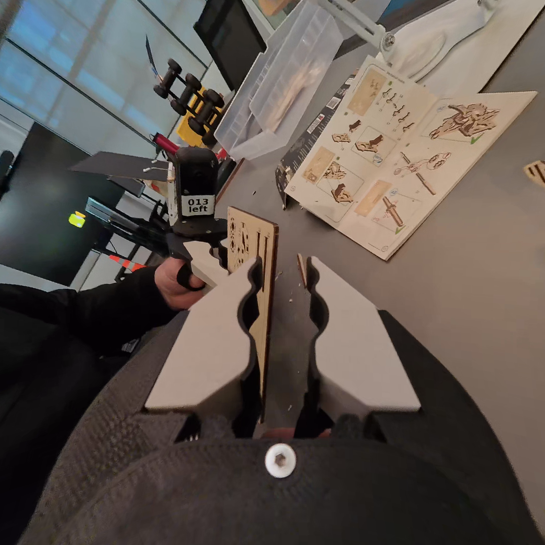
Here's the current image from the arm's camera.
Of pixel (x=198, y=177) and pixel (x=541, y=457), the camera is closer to pixel (x=541, y=457).
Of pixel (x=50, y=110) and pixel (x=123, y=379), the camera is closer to pixel (x=123, y=379).
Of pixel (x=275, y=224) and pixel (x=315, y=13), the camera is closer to pixel (x=275, y=224).
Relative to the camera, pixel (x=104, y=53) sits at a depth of 395.5 centimetres.
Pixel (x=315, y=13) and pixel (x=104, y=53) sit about 500.1 centimetres from each other.
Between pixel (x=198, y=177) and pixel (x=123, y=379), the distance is 26.9 centimetres.
